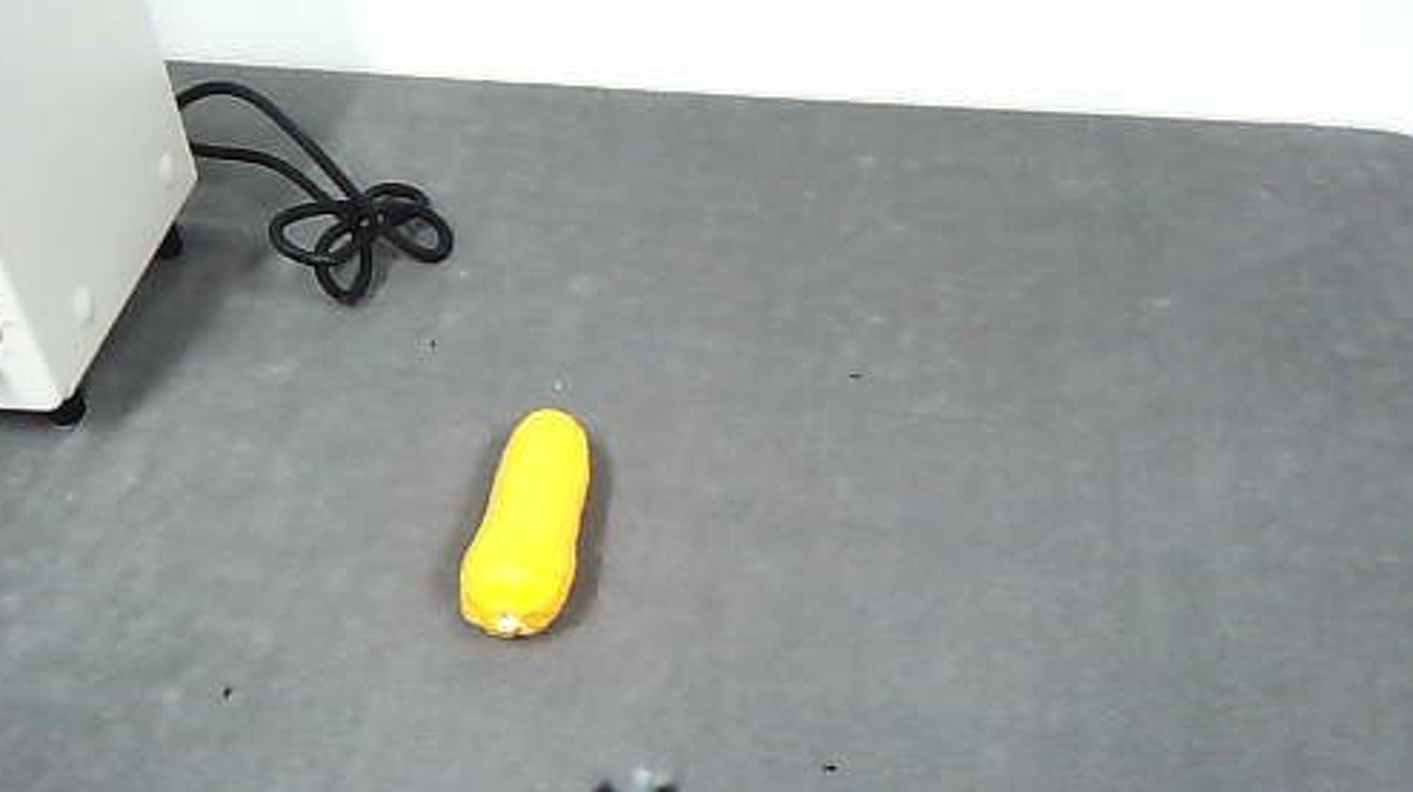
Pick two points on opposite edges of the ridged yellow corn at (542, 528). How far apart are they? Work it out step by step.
True span ~ 4.0 cm
Endpoints: (488, 509), (576, 541)
Span in pixels = sqrt((576 - 488)**2 + (541 - 509)**2) = 94 px
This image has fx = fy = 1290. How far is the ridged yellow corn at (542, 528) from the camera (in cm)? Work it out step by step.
Depth = focal length * true span / span in pixels = 1290 * 4.0 / 94 = 54.9 cm
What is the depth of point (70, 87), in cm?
58.5
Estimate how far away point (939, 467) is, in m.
0.616
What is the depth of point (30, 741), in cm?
50.7
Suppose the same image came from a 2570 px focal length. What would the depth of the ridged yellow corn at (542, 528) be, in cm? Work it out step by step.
Depth = focal length * true span / span in pixels = 2570 * 4.0 / 94 = 109.4 cm
